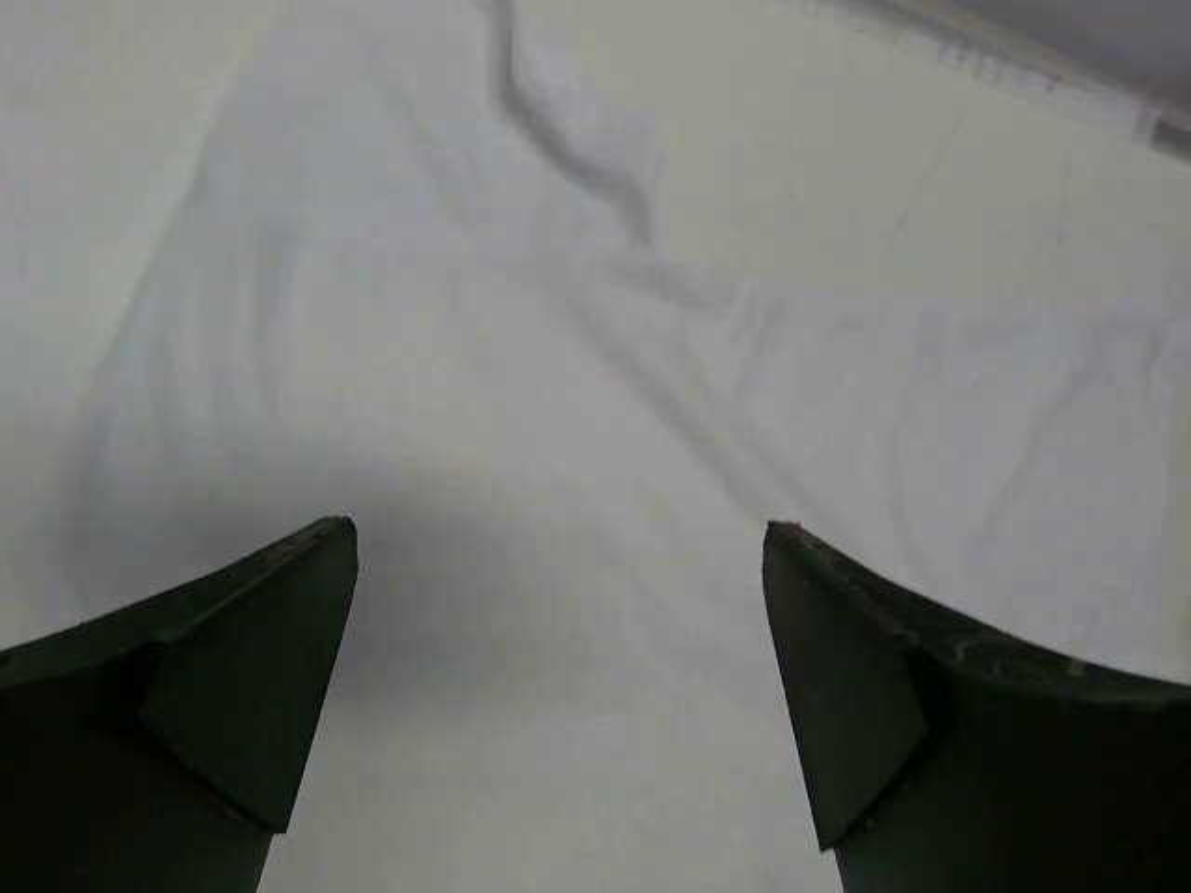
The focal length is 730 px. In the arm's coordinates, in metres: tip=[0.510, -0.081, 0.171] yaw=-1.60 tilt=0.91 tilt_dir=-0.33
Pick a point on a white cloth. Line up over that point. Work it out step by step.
White cloth: at (406, 324)
Where the gripper would land: (432, 483)
Error right in the picture ≈ -0.011 m
Error up in the picture ≈ 0.063 m
Picture right, in the arm's axes = (cos(yaw), sin(yaw)) = (cos(-1.60), sin(-1.60)) = (-0.029, -1.000)
Picture up, in the arm's axes = (-sin(yaw), cos(yaw)) = (1.000, -0.029)
Move = error right × picture right + error up × picture up = -0.011 × (-0.029, -1.000) + 0.063 × (1.000, -0.029) = (0.063, 0.009) m
Target = tip + move = (0.510, -0.081) + (0.063, 0.009) = (0.573, -0.072) m
Distance to move = √(0.063² + 0.009²) = 0.064 m
Already lined up (within 0.02 m)? 0.064 ≥ 0.02, so no
